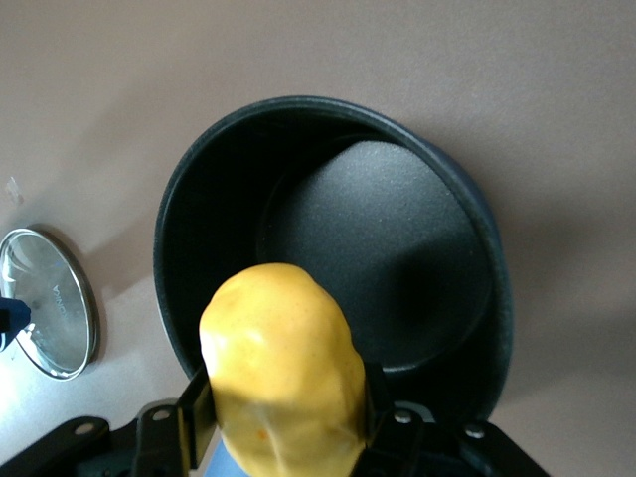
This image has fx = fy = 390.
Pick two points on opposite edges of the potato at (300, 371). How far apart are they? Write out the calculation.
Real span ≈ 5.4 cm
Edge pixels: (212, 391), (360, 358)
Apparent span = √((360 − 212)² + (391 − 358)²) = 152 px
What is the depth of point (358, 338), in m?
0.252
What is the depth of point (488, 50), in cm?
19.4
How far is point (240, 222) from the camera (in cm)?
24.7
